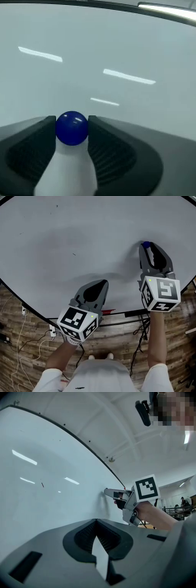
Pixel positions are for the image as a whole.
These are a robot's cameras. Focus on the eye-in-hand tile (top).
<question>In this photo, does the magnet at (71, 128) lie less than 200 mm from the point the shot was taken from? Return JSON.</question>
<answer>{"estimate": true}</answer>
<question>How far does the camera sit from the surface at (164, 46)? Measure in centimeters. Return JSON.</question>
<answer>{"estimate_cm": 17}</answer>
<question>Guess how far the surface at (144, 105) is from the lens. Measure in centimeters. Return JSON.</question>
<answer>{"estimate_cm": 14}</answer>
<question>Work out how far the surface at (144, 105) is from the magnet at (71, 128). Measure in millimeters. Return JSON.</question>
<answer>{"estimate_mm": 84}</answer>
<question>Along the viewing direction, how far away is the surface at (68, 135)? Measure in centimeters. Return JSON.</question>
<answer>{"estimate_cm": 10}</answer>
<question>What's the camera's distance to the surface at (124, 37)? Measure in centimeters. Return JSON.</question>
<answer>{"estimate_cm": 17}</answer>
